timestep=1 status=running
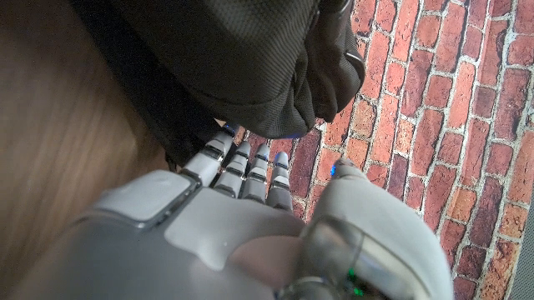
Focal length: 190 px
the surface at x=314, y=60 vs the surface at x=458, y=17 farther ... surface at x=458, y=17
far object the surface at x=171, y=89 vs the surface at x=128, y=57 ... surface at x=171, y=89
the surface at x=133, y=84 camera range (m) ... 0.119
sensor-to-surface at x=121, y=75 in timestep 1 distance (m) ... 0.114
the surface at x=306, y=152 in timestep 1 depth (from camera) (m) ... 0.517
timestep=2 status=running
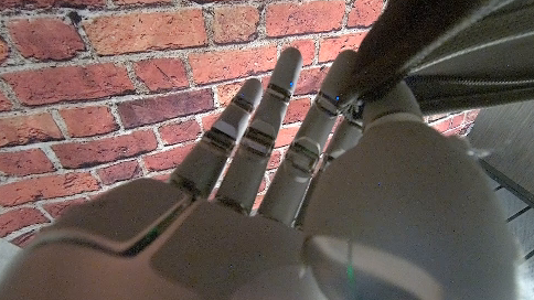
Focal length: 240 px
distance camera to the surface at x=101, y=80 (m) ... 0.478
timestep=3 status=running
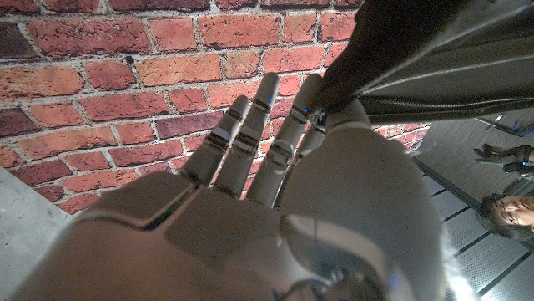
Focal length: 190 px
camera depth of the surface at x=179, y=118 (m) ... 0.511
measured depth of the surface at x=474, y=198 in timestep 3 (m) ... 1.643
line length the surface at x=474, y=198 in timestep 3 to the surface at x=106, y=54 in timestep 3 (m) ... 2.549
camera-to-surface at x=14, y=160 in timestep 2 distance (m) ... 0.527
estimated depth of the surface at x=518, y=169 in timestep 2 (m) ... 1.635
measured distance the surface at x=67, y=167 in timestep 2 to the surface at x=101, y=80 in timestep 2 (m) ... 0.211
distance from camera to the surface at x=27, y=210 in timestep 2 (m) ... 0.599
